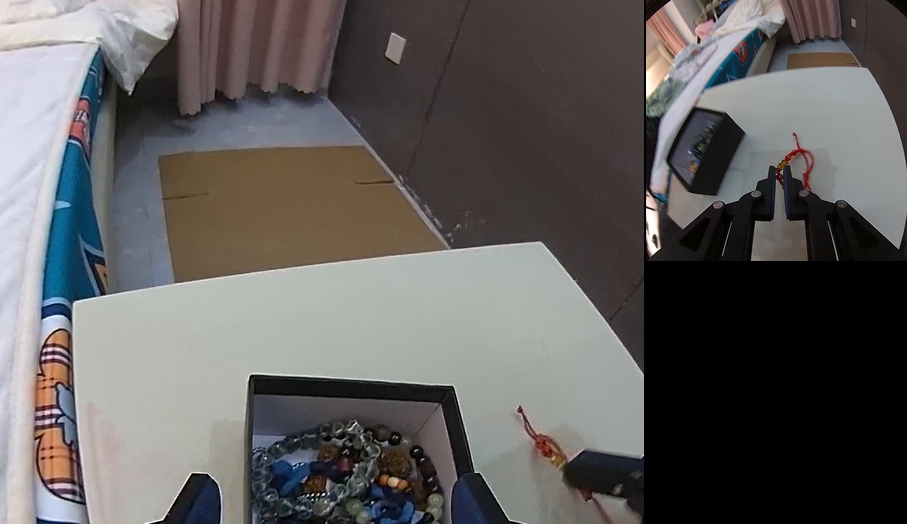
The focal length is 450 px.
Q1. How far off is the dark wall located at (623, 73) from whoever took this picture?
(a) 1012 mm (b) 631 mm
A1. (b)

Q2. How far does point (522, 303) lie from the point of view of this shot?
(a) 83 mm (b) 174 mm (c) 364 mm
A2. (c)

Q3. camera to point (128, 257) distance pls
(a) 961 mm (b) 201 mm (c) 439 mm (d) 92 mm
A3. (a)

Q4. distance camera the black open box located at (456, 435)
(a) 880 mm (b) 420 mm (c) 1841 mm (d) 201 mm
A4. (d)

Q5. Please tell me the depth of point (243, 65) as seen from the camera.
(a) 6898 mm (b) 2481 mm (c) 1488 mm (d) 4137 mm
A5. (c)

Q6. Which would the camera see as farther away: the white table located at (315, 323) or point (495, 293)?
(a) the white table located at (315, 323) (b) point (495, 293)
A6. (b)

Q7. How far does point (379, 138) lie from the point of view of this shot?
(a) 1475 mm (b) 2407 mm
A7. (a)

